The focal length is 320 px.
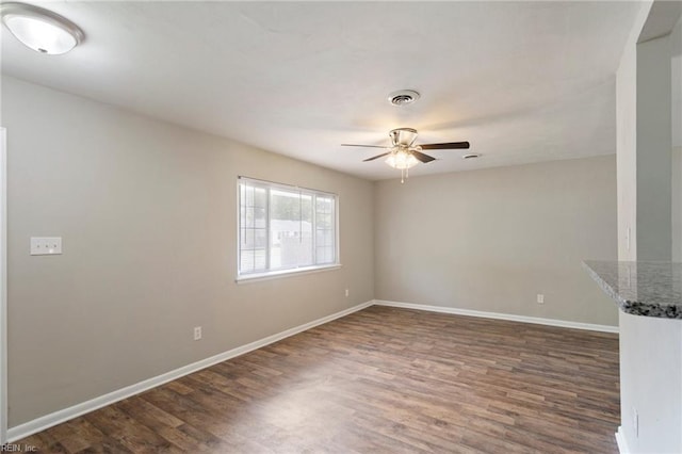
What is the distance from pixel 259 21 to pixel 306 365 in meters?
2.97

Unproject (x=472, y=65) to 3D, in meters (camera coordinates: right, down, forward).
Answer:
(0.82, -1.00, 2.00)

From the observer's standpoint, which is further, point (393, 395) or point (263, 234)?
point (263, 234)

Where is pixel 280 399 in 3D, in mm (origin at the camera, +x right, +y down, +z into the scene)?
(-489, 1397, 2611)

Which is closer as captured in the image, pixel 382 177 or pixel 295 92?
pixel 295 92

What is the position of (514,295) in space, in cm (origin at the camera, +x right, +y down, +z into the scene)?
(265, 105, 493)

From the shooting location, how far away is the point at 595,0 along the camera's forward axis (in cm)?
145

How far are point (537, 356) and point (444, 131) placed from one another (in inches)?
103

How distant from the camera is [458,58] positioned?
1908 mm

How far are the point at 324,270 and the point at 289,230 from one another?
3.02 ft

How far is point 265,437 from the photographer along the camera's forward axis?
6.93 feet

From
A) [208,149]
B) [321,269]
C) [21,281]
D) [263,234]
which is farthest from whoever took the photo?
[321,269]

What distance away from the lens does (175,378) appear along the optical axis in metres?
2.97

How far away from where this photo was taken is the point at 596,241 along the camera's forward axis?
4.37 meters

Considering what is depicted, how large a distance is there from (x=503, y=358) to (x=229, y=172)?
3.58 metres

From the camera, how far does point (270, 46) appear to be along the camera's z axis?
1.79 metres

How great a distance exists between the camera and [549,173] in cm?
469

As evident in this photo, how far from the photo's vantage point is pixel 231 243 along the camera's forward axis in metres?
3.57

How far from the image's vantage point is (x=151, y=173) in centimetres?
287

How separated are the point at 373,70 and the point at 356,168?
304 centimetres

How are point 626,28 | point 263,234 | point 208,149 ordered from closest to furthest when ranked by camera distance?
point 626,28 → point 208,149 → point 263,234

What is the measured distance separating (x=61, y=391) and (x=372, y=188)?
16.7 ft
